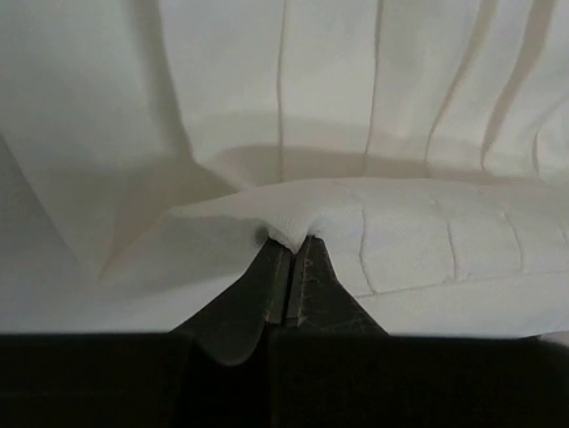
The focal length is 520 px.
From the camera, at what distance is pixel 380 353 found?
0.107 ft

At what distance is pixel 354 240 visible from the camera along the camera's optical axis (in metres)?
0.19

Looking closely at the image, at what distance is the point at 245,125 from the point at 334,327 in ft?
0.37

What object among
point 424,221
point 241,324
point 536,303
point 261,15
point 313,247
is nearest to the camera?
point 241,324

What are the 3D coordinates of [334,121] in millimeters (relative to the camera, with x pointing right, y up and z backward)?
(20, 36, -198)

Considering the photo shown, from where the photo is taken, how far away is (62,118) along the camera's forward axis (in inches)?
5.74

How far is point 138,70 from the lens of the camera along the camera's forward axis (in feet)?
0.49

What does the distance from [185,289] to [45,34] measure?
108mm

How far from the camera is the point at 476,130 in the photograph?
0.789 feet

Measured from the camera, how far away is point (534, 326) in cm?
26.3

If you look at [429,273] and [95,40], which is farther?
[429,273]

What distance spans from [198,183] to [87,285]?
0.05 metres

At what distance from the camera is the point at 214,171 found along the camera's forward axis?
0.595 feet

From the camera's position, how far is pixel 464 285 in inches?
9.02

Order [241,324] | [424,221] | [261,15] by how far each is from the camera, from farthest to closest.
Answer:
[424,221] → [261,15] → [241,324]

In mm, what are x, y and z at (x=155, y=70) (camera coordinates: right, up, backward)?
(-38, 42, -152)

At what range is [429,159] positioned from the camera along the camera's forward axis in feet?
0.76

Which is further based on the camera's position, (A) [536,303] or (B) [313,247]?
(A) [536,303]

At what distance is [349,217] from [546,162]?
0.514 ft

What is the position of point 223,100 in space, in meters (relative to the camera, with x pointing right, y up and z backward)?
(-0.020, 0.038, -0.170)

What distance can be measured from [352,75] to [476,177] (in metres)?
0.10

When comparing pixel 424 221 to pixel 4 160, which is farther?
pixel 424 221
